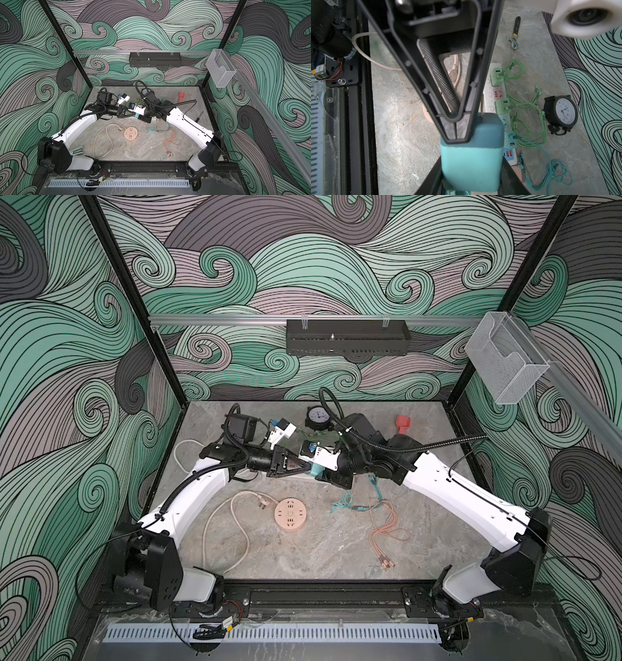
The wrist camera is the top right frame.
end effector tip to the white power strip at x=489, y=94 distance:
26.5 cm.
